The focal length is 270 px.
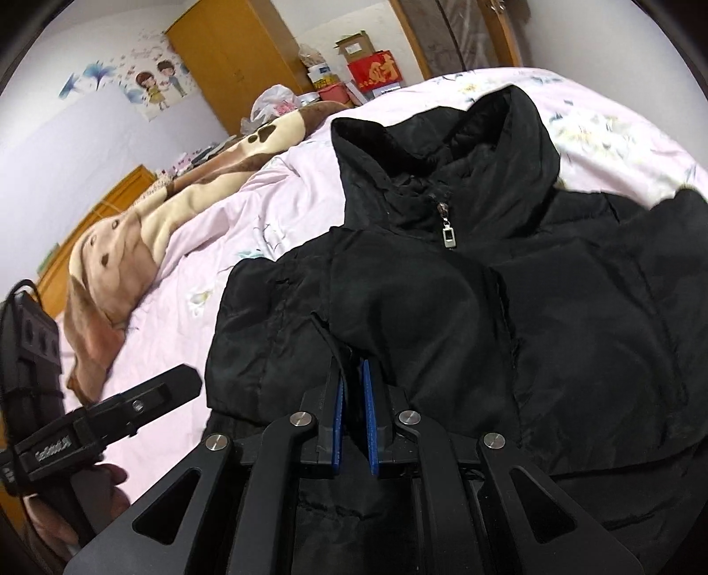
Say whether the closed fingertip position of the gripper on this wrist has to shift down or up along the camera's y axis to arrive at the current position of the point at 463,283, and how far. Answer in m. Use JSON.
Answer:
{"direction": "up", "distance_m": 0.044}

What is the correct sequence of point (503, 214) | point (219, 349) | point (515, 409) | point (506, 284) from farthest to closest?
point (219, 349) → point (503, 214) → point (506, 284) → point (515, 409)

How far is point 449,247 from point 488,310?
0.385 feet

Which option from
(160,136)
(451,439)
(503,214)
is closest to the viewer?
(451,439)

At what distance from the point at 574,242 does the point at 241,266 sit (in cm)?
31.5

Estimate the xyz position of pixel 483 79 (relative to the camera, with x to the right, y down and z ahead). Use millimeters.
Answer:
(441, -736, 619)

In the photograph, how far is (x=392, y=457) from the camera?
64 mm

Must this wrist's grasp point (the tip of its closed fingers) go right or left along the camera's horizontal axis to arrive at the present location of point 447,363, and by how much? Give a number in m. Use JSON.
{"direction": "right", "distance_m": 0.041}

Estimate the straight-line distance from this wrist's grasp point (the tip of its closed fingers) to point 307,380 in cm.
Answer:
7.4

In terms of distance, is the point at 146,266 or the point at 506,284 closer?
the point at 506,284

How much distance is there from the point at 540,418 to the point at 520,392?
2.0 cm

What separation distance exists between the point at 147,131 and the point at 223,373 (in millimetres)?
2049

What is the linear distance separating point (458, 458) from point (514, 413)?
76 millimetres

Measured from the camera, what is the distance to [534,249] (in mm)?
180

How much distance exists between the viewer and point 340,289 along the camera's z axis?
5.27 inches

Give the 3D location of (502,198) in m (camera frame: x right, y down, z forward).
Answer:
(0.137, -0.090, 0.212)

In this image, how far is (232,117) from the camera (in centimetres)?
183.9

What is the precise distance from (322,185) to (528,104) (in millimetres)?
379

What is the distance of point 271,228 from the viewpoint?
45.7 centimetres

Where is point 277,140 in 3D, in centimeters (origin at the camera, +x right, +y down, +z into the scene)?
(-25.4, -52.6, 78.5)

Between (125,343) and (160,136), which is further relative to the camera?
(160,136)

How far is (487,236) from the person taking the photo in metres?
0.216

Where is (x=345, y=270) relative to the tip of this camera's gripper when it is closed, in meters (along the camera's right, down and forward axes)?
(-0.005, -0.051, 0.010)

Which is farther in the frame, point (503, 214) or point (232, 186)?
point (232, 186)

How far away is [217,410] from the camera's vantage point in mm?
231

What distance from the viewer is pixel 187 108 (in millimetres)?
1518

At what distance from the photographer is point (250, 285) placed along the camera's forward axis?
0.263 metres
